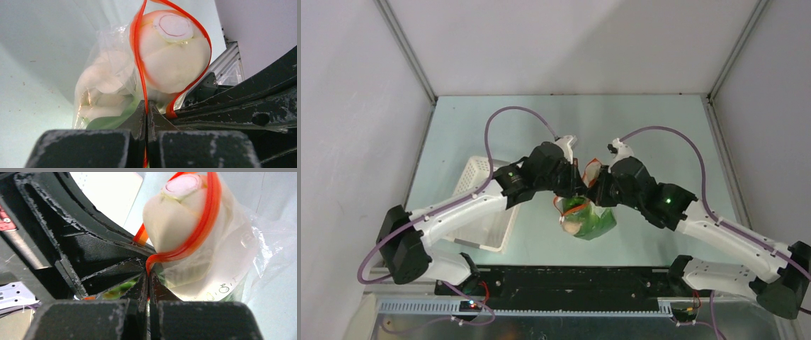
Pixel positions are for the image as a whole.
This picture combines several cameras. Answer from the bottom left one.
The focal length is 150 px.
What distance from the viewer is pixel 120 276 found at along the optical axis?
14.1 cm

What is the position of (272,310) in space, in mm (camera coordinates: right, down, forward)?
(211, 92, 256)

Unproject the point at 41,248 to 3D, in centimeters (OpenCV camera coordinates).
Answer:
(-6.3, -0.5, 8.7)

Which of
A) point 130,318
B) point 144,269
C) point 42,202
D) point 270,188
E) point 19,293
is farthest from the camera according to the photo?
point 19,293

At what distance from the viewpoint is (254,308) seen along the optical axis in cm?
26.9

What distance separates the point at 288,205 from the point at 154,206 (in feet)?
0.842

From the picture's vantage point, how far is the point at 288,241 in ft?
0.792

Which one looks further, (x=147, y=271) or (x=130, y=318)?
(x=147, y=271)

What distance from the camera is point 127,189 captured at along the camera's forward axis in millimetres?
400

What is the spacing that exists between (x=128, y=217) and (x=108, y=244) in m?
0.308

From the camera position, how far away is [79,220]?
0.312 feet

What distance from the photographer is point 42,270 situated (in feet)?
0.324

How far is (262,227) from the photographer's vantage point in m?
0.258

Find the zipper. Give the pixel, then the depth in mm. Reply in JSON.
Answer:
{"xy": [206, 217], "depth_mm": 105}

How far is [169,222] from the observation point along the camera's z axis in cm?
10.8

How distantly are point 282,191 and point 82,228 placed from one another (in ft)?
1.016

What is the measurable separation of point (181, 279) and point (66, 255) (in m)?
0.096

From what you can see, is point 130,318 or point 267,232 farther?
point 267,232
